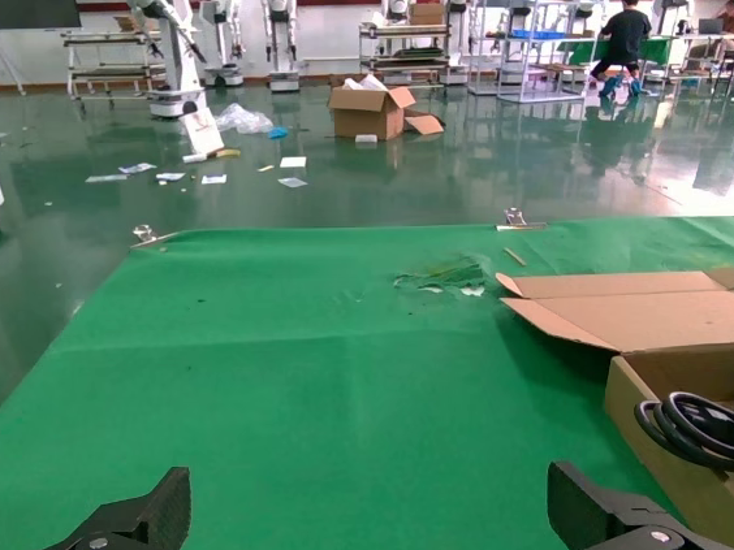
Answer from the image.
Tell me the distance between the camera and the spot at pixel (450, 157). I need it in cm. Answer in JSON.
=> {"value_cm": 358}
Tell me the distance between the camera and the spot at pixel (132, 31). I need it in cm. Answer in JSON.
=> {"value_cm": 490}
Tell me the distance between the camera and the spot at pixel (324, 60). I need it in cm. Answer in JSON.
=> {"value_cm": 553}
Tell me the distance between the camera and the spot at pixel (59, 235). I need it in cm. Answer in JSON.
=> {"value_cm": 247}
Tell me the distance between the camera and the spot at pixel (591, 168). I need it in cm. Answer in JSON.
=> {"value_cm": 341}
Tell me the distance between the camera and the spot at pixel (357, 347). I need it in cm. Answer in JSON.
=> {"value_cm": 51}
